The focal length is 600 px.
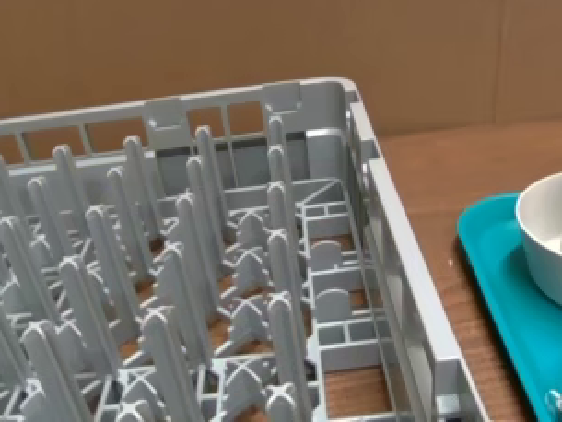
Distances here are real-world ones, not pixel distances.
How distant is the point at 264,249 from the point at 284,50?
0.754ft

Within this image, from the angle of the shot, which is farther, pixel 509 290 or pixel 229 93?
pixel 229 93

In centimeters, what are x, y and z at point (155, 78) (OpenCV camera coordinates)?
(-12.3, -13.1, 59.6)

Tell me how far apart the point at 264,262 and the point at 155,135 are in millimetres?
154

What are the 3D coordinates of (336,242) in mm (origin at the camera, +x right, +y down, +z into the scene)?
(38, 22, 414)

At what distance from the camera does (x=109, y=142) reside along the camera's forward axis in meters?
0.514

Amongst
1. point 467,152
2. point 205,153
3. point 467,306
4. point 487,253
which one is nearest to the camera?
point 467,306

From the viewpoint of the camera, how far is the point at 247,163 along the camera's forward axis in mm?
503

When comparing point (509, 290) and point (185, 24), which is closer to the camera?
point (509, 290)

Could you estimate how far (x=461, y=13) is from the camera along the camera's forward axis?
1.810 feet

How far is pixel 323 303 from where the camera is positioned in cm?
35.7

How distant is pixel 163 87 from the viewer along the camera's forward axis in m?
0.600

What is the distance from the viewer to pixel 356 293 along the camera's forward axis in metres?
0.386

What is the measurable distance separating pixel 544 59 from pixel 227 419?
465 mm

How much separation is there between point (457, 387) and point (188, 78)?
1.563 ft

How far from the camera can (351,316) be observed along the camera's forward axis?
14.01 inches

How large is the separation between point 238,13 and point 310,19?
67mm

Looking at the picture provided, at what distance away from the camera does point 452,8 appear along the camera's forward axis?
54.9cm

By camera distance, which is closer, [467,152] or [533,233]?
[533,233]

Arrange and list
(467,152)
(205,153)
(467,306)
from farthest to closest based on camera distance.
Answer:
1. (467,152)
2. (205,153)
3. (467,306)

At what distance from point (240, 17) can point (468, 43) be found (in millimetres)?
216

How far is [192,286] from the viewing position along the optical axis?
33.6 cm

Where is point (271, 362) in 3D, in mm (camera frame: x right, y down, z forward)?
(-5, 79, 312)
